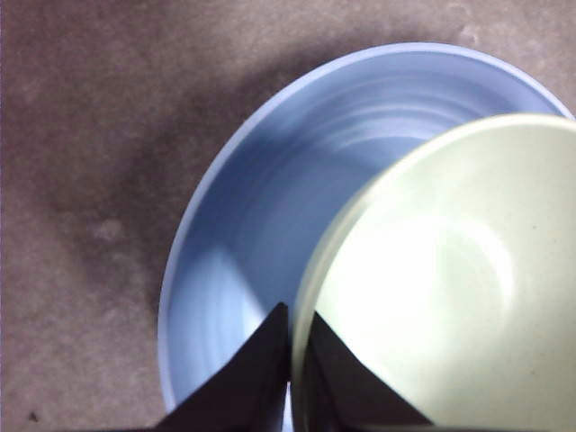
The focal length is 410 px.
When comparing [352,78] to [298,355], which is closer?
[298,355]

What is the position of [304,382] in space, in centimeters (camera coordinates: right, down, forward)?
(0.2, 3.8, 9.4)

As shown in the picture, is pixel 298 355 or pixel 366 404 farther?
pixel 298 355

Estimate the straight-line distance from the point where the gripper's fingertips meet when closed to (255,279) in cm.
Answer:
3.7

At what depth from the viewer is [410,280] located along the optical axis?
14.8 centimetres

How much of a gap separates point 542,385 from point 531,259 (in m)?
0.04

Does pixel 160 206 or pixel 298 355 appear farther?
pixel 160 206

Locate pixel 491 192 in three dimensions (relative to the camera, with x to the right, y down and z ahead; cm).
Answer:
(6.6, -0.8, 13.8)

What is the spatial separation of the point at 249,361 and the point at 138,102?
105 mm

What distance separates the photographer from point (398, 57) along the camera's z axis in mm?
147

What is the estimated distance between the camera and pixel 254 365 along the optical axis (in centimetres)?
8.5

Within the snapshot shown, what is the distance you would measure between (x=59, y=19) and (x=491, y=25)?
7.02 inches

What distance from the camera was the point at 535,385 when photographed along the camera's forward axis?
0.476 feet

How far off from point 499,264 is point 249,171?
3.83 inches

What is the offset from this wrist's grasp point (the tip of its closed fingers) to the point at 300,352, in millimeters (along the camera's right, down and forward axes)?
(0, 2, -28)

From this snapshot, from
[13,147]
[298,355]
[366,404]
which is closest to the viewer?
[366,404]

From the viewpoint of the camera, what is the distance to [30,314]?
0.14 meters

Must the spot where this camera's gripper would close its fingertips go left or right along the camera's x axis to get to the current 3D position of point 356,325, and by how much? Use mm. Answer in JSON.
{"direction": "right", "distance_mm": 20}

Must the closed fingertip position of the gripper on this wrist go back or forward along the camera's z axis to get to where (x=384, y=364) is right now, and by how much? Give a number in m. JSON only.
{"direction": "forward", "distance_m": 0.021}

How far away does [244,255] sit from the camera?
15.3 cm

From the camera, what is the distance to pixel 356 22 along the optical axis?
0.17 meters

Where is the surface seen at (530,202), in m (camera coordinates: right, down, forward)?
(0.080, -0.005, 0.139)

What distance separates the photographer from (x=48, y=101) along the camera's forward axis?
0.459ft

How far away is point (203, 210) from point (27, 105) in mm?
69

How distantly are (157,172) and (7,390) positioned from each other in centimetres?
9.0

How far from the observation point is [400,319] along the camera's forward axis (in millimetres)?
147

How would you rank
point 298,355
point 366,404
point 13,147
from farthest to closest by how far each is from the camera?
point 13,147, point 298,355, point 366,404
